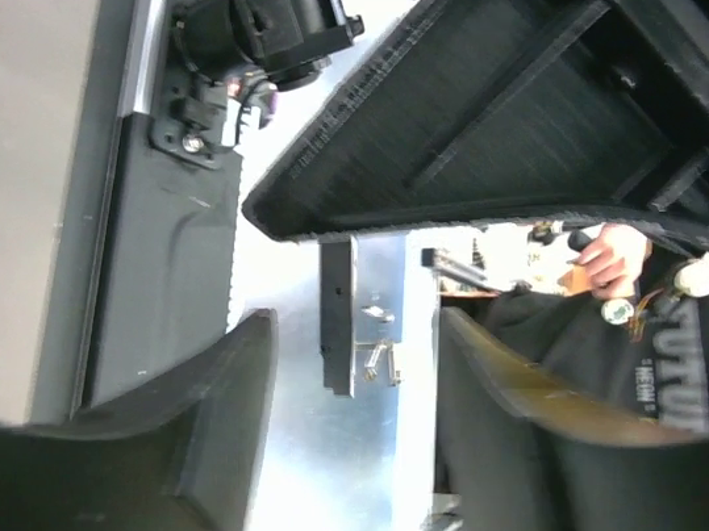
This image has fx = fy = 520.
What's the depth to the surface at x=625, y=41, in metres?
Somewhere near 0.092 m.
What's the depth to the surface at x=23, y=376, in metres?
Somewhere near 0.306 m.
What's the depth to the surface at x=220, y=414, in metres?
Somewhere near 0.096 m.
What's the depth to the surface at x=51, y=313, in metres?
Somewhere near 0.324 m.
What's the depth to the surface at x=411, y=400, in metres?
Somewhere near 0.757 m.
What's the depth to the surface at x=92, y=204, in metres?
Somewhere near 0.351 m.
